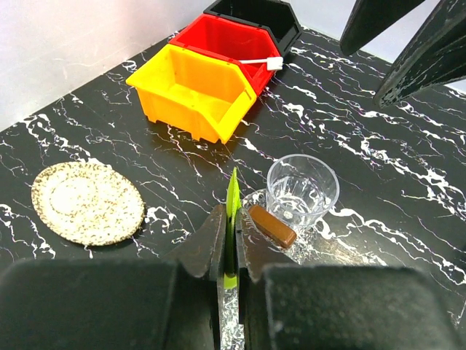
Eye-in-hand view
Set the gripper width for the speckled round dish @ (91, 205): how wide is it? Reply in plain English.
Width-wise, the speckled round dish @ (91, 205) comes in at 15.5 centimetres.

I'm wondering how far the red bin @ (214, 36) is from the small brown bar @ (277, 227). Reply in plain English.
The 3D distance between the small brown bar @ (277, 227) and the red bin @ (214, 36) comes to 44.9 centimetres.

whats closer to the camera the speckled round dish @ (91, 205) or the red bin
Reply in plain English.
Of the speckled round dish @ (91, 205) and the red bin, the one in front from the camera's view is the speckled round dish.

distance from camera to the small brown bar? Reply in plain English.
The depth of the small brown bar is 30.7 centimetres.

